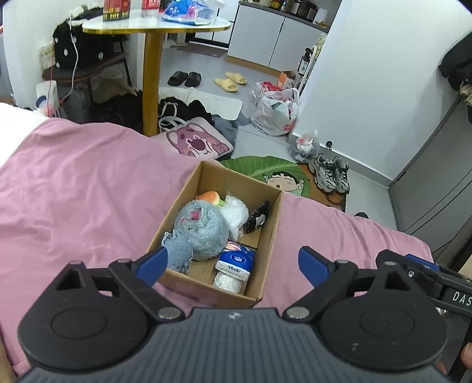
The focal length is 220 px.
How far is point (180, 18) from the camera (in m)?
0.467
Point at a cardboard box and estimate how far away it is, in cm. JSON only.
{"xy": [210, 176], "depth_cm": 38.7}
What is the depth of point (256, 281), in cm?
29.1
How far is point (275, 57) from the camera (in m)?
1.952
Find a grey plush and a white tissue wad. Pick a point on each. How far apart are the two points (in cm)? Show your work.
Grey plush: pixel (207, 233), depth ≈ 29.9 cm
White tissue wad: pixel (228, 283), depth ≈ 30.7 cm
Offset in the image plane ≈ 8.3 cm
Depth offset = 30.7 - 29.9 = 0.8 cm
Straight-line distance = √(offset in the image plane² + depth offset²) = √(8.3² + 0.8²) = 8.3 cm
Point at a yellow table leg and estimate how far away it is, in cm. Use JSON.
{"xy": [153, 45], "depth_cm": 64.5}
